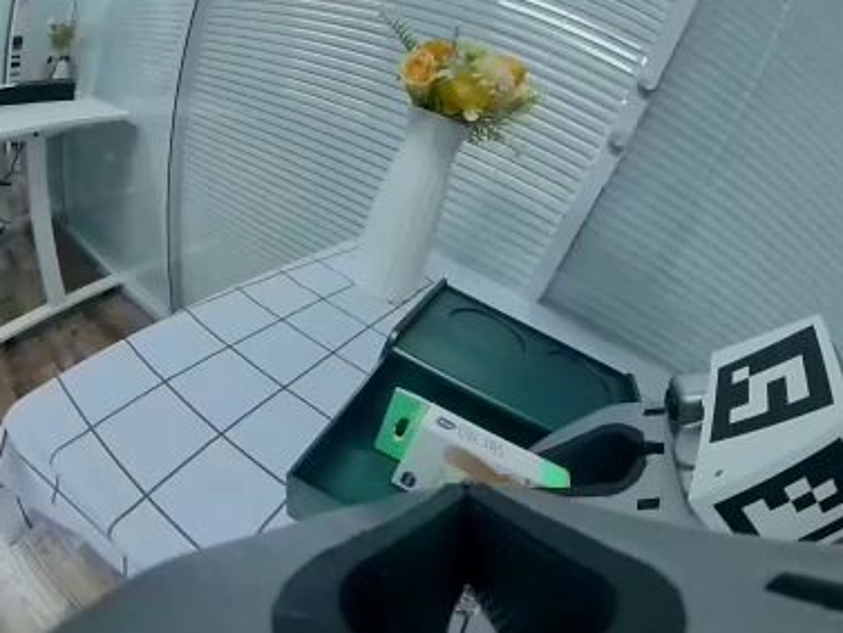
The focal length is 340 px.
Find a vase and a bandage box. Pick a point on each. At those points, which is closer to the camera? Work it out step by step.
Vase: pixel (401, 227), depth ≈ 39.2 cm
Bandage box: pixel (437, 446), depth ≈ 19.7 cm
Depths: 19.7 < 39.2
Answer: bandage box
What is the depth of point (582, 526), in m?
0.075
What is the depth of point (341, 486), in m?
0.217
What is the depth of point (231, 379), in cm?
24.7
